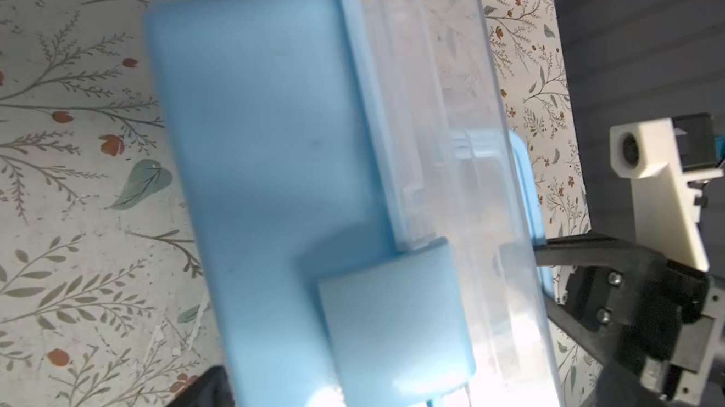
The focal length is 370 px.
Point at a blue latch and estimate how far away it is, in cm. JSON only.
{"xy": [393, 335], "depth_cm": 11.2}
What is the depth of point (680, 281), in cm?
19.8
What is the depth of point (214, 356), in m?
0.23
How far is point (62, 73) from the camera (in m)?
0.20
